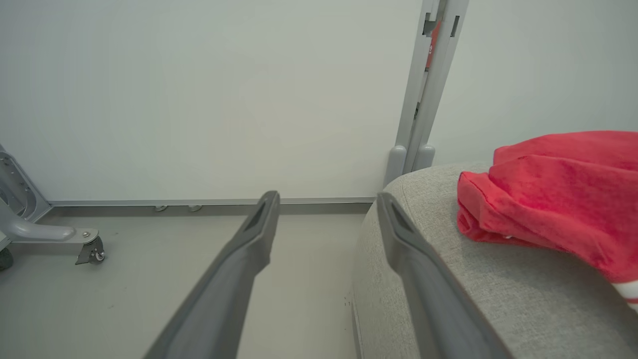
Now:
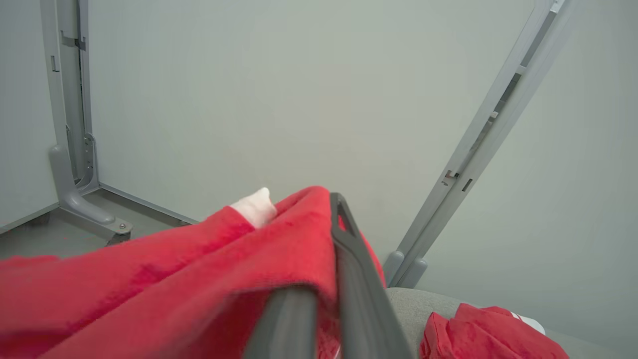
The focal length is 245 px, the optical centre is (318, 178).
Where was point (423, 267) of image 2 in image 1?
[431, 152]
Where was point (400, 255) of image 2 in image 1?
[402, 149]
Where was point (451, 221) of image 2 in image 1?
[448, 82]
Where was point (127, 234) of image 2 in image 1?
[96, 240]
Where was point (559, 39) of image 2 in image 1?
out of view
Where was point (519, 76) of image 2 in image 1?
out of view
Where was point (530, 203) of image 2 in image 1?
[537, 21]
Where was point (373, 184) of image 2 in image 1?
[340, 72]
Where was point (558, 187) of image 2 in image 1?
out of view
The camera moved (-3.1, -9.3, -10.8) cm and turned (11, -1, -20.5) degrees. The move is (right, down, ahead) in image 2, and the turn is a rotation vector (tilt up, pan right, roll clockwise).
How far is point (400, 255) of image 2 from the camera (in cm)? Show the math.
Match in image 1: (402, 149)
Lens distortion: small
With the camera's turn undone = (402, 149) rotated by (-11, 1, 20.5) degrees = (404, 228)
Parallax in y = 228 - 255 = -27 px
Pixels from centre = 228 - 178 = 50 px
Depth = (focal length * move down - pixels from centre * move ahead) / parallax = (245 * (-9.3) - 50 * (-10.8)) / (-27) = (-2278.5 - (-540)) / (-27) = -1738.5 / (-27) = 64.4 cm
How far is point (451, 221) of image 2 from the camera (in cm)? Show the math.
Match in image 1: (448, 82)
Lens distortion: small
With the camera's turn undone = (448, 82) rotated by (-11, 1, 20.5) degrees = (465, 181)
Parallax in y = 181 - 221 = -40 px
Pixels from centre = 181 - 178 = 3 px
Depth = (focal length * move down - pixels from centre * move ahead) / parallax = (245 * (-9.3) - 3 * (-10.8)) / (-40) = (-2278.5 - (-32.4)) / (-40) = -2246.1 / (-40) = 56.2 cm
